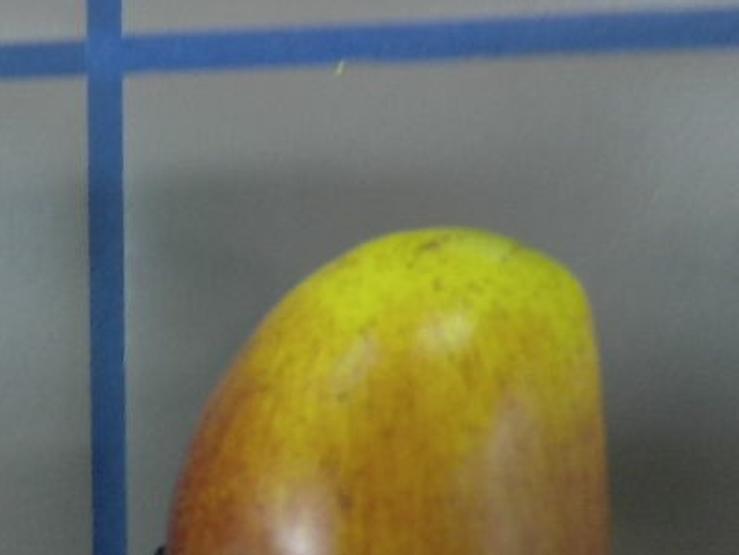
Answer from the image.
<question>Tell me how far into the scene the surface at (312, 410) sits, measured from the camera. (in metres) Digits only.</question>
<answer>0.119</answer>
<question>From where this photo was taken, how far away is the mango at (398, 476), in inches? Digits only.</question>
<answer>4.5</answer>
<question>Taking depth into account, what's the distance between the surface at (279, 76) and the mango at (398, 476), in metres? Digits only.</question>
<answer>0.140</answer>
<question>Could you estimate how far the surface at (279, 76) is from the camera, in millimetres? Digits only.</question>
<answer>226</answer>
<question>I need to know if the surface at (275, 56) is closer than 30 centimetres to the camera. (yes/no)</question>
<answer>yes</answer>
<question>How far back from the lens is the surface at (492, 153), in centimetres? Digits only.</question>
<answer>22.5</answer>
